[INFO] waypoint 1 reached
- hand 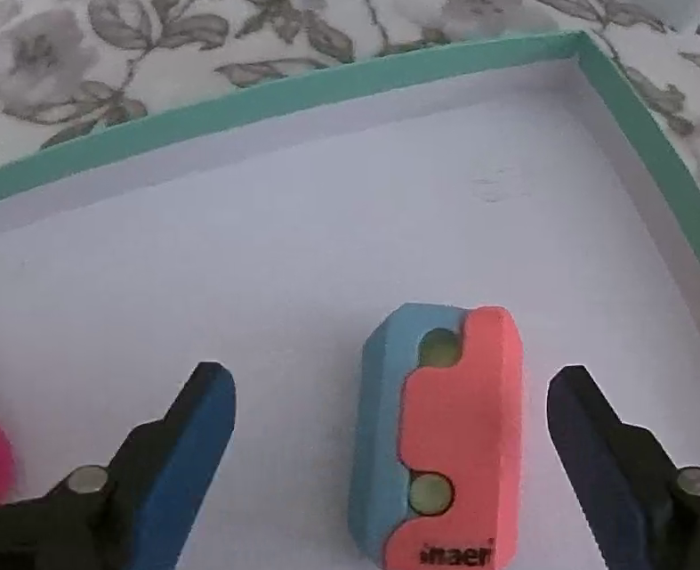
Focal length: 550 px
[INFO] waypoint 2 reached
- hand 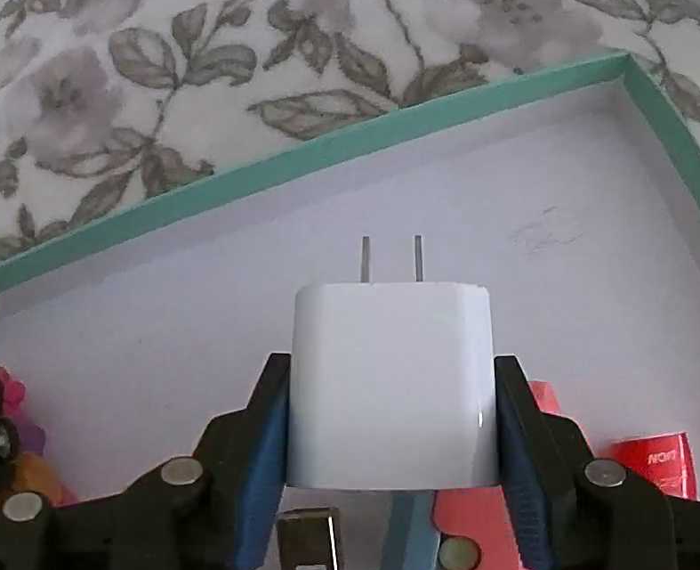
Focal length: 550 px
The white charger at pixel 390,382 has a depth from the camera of 0.104 meters.
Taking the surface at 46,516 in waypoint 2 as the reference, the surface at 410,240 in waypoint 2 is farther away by 0.110 meters.
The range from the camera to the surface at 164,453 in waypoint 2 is 0.172 meters.
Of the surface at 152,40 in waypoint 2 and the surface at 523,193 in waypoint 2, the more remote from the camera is the surface at 152,40 in waypoint 2.
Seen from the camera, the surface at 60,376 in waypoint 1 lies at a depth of 0.160 meters.
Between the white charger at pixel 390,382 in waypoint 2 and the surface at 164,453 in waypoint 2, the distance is 0.106 meters.
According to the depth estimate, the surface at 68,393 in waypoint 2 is 0.184 meters from the camera.
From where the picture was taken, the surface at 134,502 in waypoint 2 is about 0.077 meters away.
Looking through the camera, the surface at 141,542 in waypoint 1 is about 0.068 meters away.
